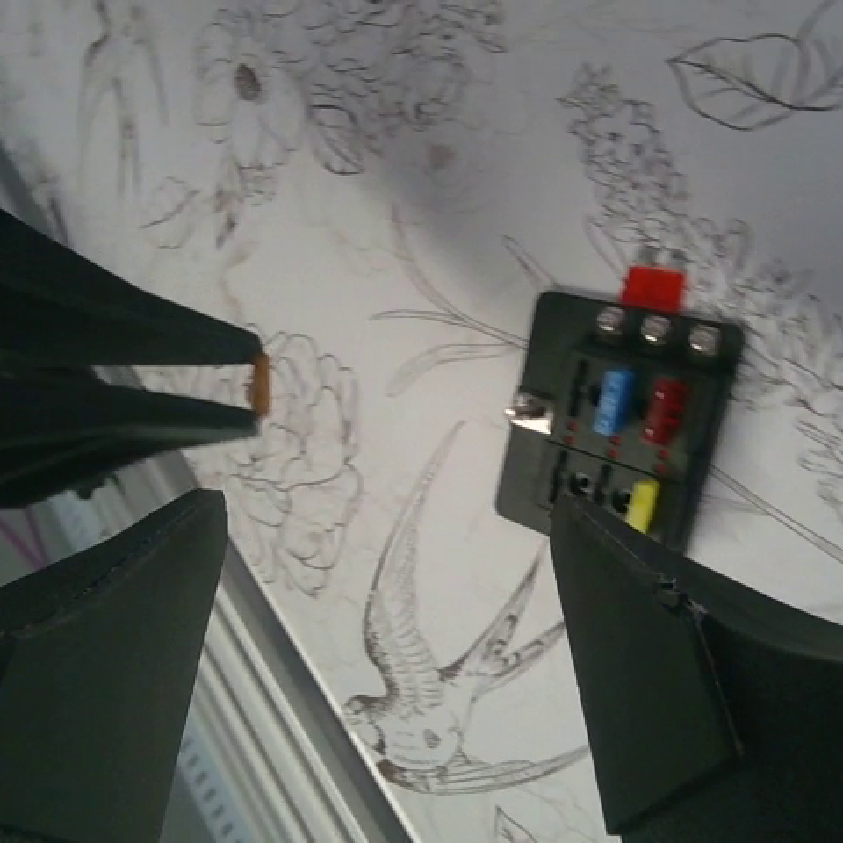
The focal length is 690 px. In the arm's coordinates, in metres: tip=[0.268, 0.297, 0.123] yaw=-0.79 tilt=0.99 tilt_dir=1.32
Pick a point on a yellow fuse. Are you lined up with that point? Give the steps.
Yellow fuse: pixel (643, 499)
Spot straight below the gripper: (567, 461)
Gap right in the picture ≈ 0.028 m
Gap up in the picture ≈ -0.008 m
Picture right, in the arm's axes = (cos(yaw), sin(yaw)) = (cos(-0.79), sin(-0.79)) = (0.704, -0.710)
Picture up, in the arm's axes = (-sin(yaw), cos(yaw)) = (0.710, 0.704)
Move = gap right × picture right + gap up × picture up = 0.028 × (0.704, -0.710) + (-0.008) × (0.710, 0.704) = (0.014, -0.026) m
Target = tip + move = (0.268, 0.297) + (0.014, -0.026) = (0.282, 0.271) m
Distance to move = √(0.014² + (-0.026)²) = 0.030 m
Lined up (within 0.02 m)? 0.030 ≥ 0.02, so no
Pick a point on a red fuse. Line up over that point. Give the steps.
Red fuse: pixel (670, 394)
Spot straight below the gripper: (567, 461)
Gap right in the picture ≈ 0.035 m
Gap up in the picture ≈ 0.023 m
Picture right, in the arm's axes = (cos(yaw), sin(yaw)) = (cos(-0.79), sin(-0.79)) = (0.704, -0.710)
Picture up, in the arm's axes = (-sin(yaw), cos(yaw)) = (0.710, 0.704)
Move = gap right × picture right + gap up × picture up = 0.035 × (0.704, -0.710) + 0.023 × (0.710, 0.704) = (0.041, -0.009) m
Target = tip + move = (0.268, 0.297) + (0.041, -0.009) = (0.309, 0.288) m
Distance to move = √(0.041² + (-0.009)²) = 0.042 m
Lined up before the move (within 0.02 m)? 0.042 ≥ 0.02, so no
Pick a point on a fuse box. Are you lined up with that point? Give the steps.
Fuse box: pixel (615, 413)
Spot straight below the gripper: (567, 461)
Gap right in the picture ≈ 0.020 m
Gap up in the picture ≈ 0.017 m
Picture right, in the arm's axes = (cos(yaw), sin(yaw)) = (cos(-0.79), sin(-0.79)) = (0.704, -0.710)
Picture up, in the arm's axes = (-sin(yaw), cos(yaw)) = (0.710, 0.704)
Move = gap right × picture right + gap up × picture up = 0.020 × (0.704, -0.710) + 0.017 × (0.710, 0.704) = (0.026, -0.002) m
Target = tip + move = (0.268, 0.297) + (0.026, -0.002) = (0.294, 0.295) m
Distance to move = √(0.026² + (-0.002)²) = 0.026 m
Lined up (within 0.02 m)? 0.026 ≥ 0.02, so no
